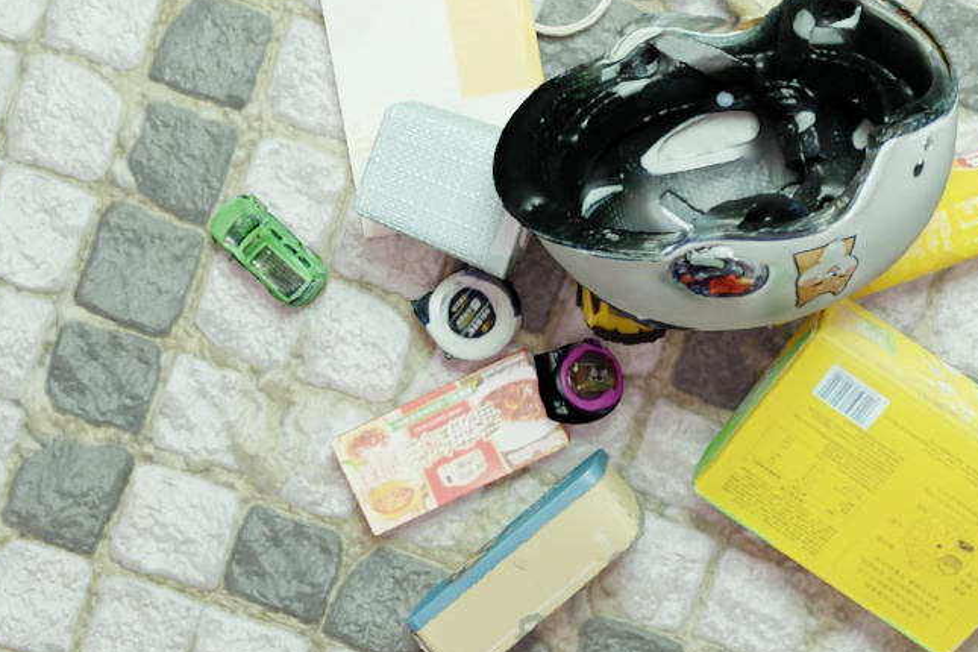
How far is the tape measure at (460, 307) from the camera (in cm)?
97.1
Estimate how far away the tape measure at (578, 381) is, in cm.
95.6
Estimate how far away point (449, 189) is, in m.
0.89
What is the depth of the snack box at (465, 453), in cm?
97.7
